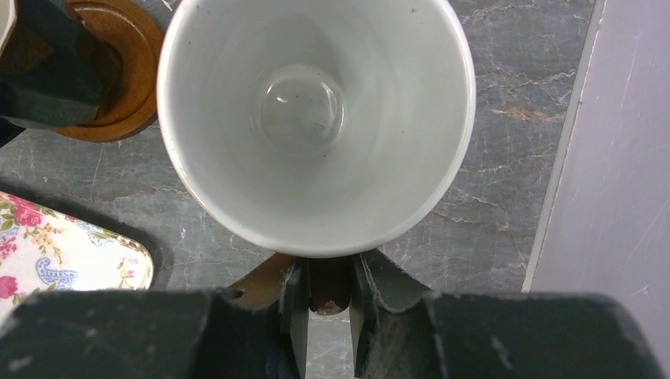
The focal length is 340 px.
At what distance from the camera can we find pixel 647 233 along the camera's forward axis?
0.826 feet

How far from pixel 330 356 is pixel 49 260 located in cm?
22.2

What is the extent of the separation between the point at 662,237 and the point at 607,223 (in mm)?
45

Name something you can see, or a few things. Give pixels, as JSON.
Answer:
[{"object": "white-pink cup", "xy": [316, 118]}]

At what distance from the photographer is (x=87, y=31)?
0.19m

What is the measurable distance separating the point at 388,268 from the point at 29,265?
28.0 cm

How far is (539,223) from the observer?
0.990 feet

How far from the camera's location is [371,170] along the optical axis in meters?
0.12

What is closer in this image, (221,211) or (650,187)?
(221,211)

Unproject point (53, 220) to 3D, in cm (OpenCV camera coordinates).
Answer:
(-20.4, 2.2, 24.7)

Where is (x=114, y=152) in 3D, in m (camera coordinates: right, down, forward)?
(-0.165, -0.029, 0.256)

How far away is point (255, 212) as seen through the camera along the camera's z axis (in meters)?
0.10

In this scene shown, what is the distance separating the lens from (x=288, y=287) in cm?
7.9

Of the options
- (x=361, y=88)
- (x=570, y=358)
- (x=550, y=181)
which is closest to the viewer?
(x=570, y=358)

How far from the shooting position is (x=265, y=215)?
0.10 metres

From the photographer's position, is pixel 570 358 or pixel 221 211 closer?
pixel 570 358

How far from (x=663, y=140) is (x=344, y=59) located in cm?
28.6

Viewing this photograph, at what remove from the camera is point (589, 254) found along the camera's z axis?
290 mm
